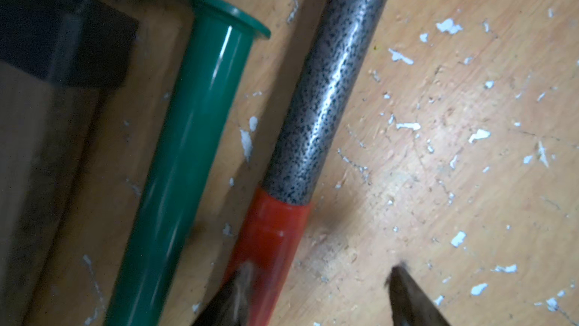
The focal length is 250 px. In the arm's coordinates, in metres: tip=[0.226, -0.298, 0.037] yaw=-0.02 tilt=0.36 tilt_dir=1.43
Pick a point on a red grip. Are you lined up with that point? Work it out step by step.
Red grip: pixel (274, 223)
Spot straight below the gripper: (308, 236)
Error right in the image ≈ -0.014 m
Error up in the image ≈ 0.019 m
Image right, in the arm's axes = (cos(yaw), sin(yaw)) = (cos(-0.02), sin(-0.02)) = (1.000, -0.020)
Image up, in the arm's axes = (-sin(yaw), cos(yaw)) = (0.020, 1.000)
Move = error right × image right + error up × image up = -0.014 × (1.000, -0.020) + 0.019 × (0.020, 1.000) = (-0.014, 0.019) m
Goal = tip + move = (0.226, -0.298) + (-0.014, 0.019) = (0.212, -0.279) m
Distance to move = √((-0.014)² + 0.019²) = 0.024 m
Lined up (within 0.02 m)? 0.024 ≥ 0.02, so no
